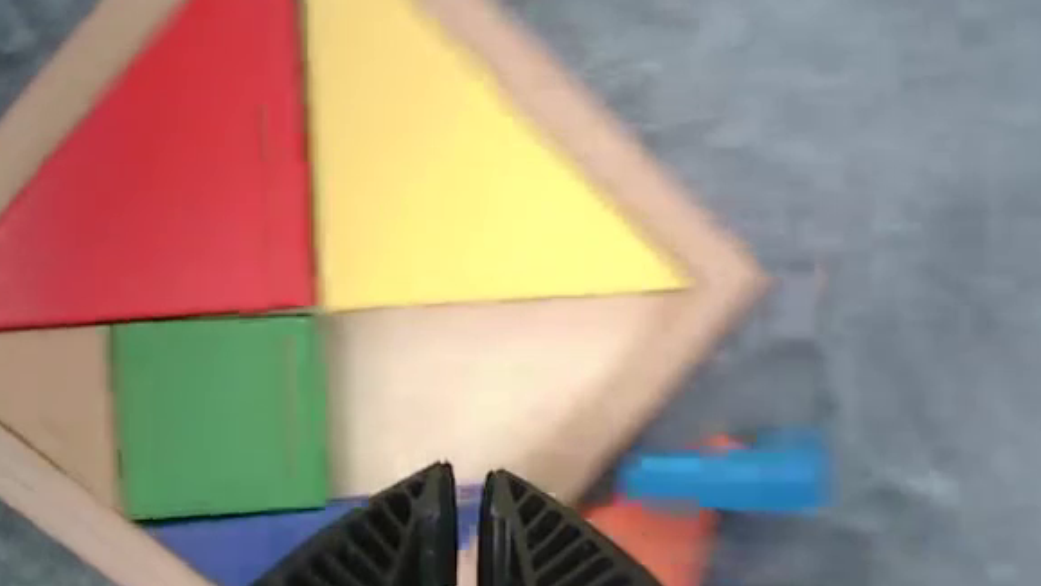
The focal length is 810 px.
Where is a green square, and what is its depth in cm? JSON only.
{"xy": [220, 398], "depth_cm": 14.7}
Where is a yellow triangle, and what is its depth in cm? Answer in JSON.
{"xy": [444, 200], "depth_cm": 14.8}
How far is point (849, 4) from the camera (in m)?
0.163
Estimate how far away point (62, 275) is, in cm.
14.0
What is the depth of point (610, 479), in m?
0.168
